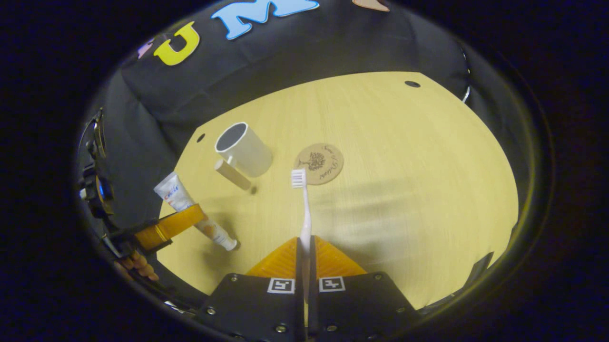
Looking at pixel (250, 231) and pixel (294, 148), the one further back is pixel (294, 148).
Depth-wise, of pixel (366, 224) and pixel (361, 89), the nearer is pixel (366, 224).
The estimated depth of pixel (223, 251) from the camera is 222 mm.
Seen from the camera, pixel (190, 246) lies at a depth of 251 mm.
The photo places pixel (254, 110) at a depth of 481 mm.
